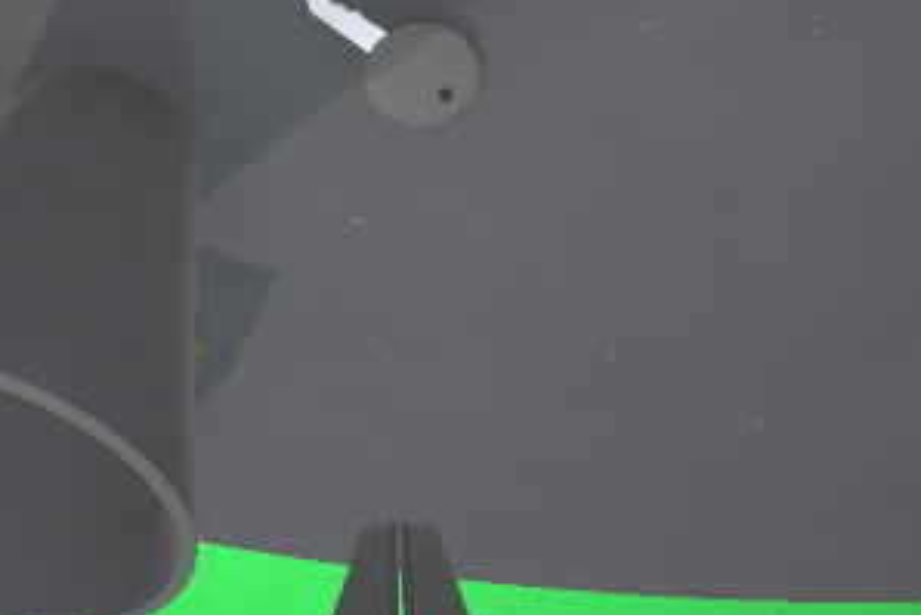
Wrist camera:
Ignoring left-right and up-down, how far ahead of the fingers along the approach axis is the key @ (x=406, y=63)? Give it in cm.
7.5 cm
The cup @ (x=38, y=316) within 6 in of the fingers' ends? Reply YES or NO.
YES
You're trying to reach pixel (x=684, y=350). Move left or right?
Right
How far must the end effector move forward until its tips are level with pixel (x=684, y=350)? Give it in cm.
12.8 cm
